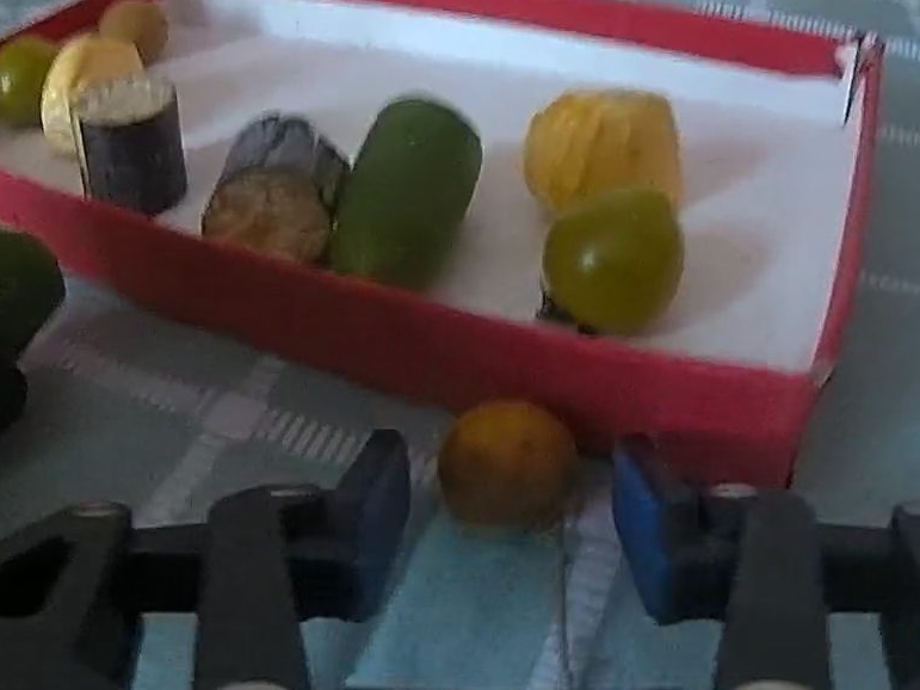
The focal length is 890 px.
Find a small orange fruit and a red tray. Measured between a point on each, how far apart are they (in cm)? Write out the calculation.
Small orange fruit: pixel (505, 464), depth ≈ 14.9 cm
Red tray: pixel (418, 338), depth ≈ 18.1 cm
Offset across the image ≈ 2.5 cm
Depth offset = 18.1 - 14.9 = 3.2 cm
Straight-line distance = sqrt(offset across the image^2 + depth offset^2) = sqrt(2.5^2 + 3.2^2) = 4.1 cm
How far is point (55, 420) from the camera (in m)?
0.19
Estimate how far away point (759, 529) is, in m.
0.09
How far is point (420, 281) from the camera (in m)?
0.22
